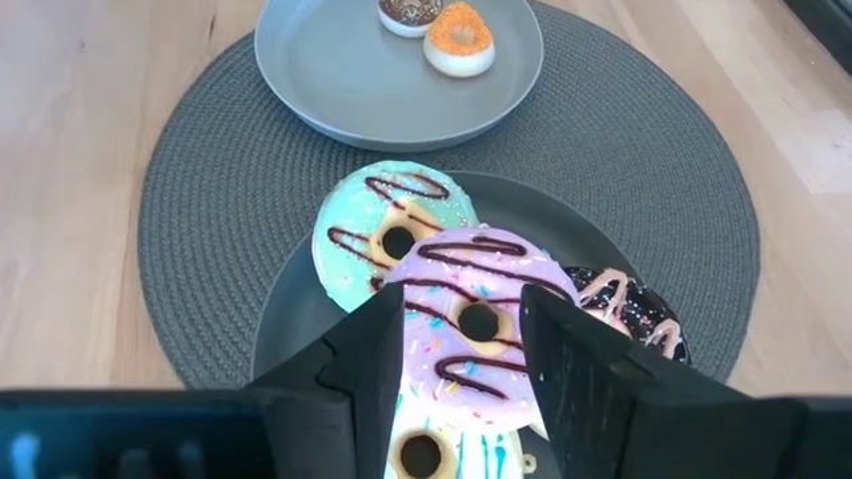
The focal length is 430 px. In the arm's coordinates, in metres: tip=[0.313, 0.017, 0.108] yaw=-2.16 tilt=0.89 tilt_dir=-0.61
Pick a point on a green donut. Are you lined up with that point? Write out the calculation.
Green donut: at (386, 228)
Spot straight below the gripper: (452, 363)
Gap right in the picture: about -0.027 m
Gap up in the picture: about 0.070 m
Picture right, in the arm's axes = (cos(yaw), sin(yaw)) = (cos(-2.16), sin(-2.16)) = (-0.556, -0.831)
Picture up, in the arm's axes = (-sin(yaw), cos(yaw)) = (0.831, -0.556)
Move = gap right * picture right + gap up * picture up = -0.027 * (-0.556, -0.831) + 0.070 * (0.831, -0.556) = (0.073, -0.016) m
New position = tip + move = (0.313, 0.017) + (0.073, -0.016) = (0.386, 0.001) m
Distance to move = sqrt(0.073^2 + (-0.016)^2) = 0.075 m
Lined up (within 0.02 m)? 0.075 >= 0.02, so no
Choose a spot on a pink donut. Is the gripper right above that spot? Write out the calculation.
Pink donut: at (465, 326)
Spot straight below the gripper: (452, 363)
Gap right in the picture: about 0.006 m
Gap up in the picture: about 0.015 m
Picture right, in the arm's axes = (cos(yaw), sin(yaw)) = (cos(-2.16), sin(-2.16)) = (-0.556, -0.831)
Picture up, in the arm's axes = (-sin(yaw), cos(yaw)) = (0.831, -0.556)
Move = gap right * picture right + gap up * picture up = 0.006 * (-0.556, -0.831) + 0.015 * (0.831, -0.556) = (0.009, -0.013) m
New position = tip + move = (0.313, 0.017) + (0.009, -0.013) = (0.322, 0.004) m
Distance to move = sqrt(0.009^2 + (-0.013)^2) = 0.016 m
Lined up (within 0.02 m)? 0.016 < 0.02, so yes
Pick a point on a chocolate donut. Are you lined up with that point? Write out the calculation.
Chocolate donut: at (633, 313)
Spot straight below the gripper: (452, 363)
Gap right in the picture: about 0.083 m
Gap up in the picture: about 0.029 m
Picture right, in the arm's axes = (cos(yaw), sin(yaw)) = (cos(-2.16), sin(-2.16)) = (-0.556, -0.831)
Picture up, in the arm's axes = (-sin(yaw), cos(yaw)) = (0.831, -0.556)
Move = gap right * picture right + gap up * picture up = 0.083 * (-0.556, -0.831) + 0.029 * (0.831, -0.556) = (-0.022, -0.085) m
New position = tip + move = (0.313, 0.017) + (-0.022, -0.085) = (0.291, -0.068) m
Distance to move = sqrt((-0.022)^2 + (-0.085)^2) = 0.088 m
Lined up (within 0.02 m)? 0.088 >= 0.02, so no
